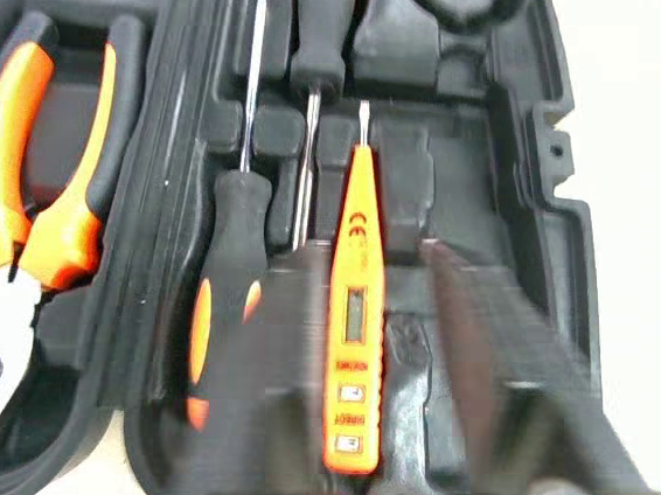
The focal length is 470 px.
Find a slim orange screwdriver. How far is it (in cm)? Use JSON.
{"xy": [356, 286], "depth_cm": 14.6}
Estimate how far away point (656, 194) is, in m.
0.19
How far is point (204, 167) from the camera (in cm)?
15.6
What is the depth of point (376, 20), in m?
0.18
